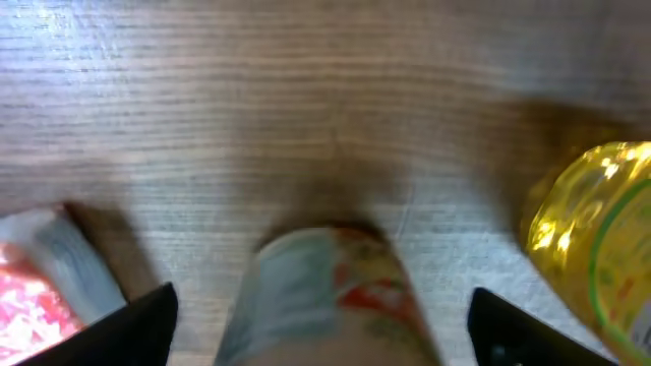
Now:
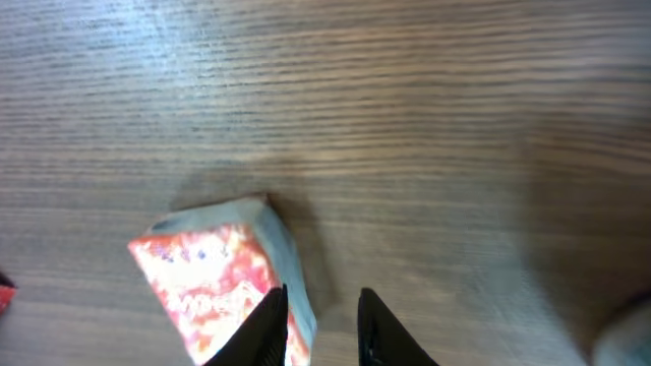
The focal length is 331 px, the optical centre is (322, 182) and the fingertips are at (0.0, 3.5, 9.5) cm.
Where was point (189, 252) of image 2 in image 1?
out of view
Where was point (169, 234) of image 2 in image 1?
out of view
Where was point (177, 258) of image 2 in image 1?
out of view
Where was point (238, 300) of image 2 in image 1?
[21, 333]
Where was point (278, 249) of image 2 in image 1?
[74, 268]
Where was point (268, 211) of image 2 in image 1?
[62, 225]
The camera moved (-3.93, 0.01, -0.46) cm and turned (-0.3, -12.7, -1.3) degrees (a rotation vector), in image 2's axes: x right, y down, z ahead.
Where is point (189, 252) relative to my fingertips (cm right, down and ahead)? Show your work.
Same point in image 1: out of view, so can't triangulate
Depth by eye ~ 12.0 cm
Right of the camera = (x - centre x) * depth / focal length = (189 - 322) * 12.0 / 331 = -4.8 cm
Down from the camera = (y - centre y) * depth / focal length = (252 - 182) * 12.0 / 331 = 2.5 cm
From the fingertips = (right, down, depth) - fingertips = (-4.8, 2.5, 12.0) - (0.0, 3.5, 9.5) = (-4.8, -1.0, 2.5) cm
Between the fingers? no
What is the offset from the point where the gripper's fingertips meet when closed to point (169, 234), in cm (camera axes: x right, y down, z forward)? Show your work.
Same point in image 1: out of view, so can't triangulate
Depth by eye ~ 12.3 cm
Right of the camera = (x - centre x) * depth / focal length = (169 - 322) * 12.3 / 331 = -5.7 cm
Down from the camera = (y - centre y) * depth / focal length = (234 - 182) * 12.3 / 331 = 1.9 cm
From the fingertips = (right, down, depth) - fingertips = (-5.7, 1.9, 12.3) - (0.0, 3.5, 9.5) = (-5.7, -1.6, 2.8) cm
Between the fingers? no
